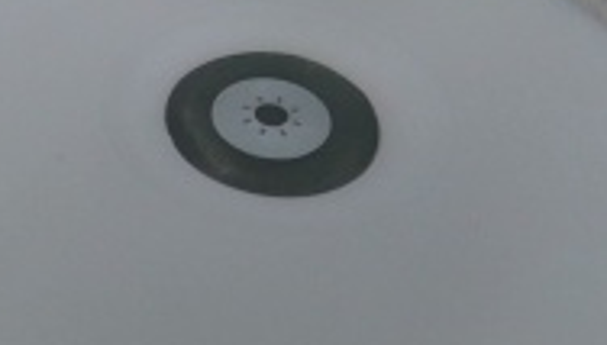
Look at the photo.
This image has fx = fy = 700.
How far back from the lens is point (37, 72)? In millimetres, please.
~60 mm

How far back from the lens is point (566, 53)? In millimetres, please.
~73 mm

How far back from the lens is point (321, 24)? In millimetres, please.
~73 mm

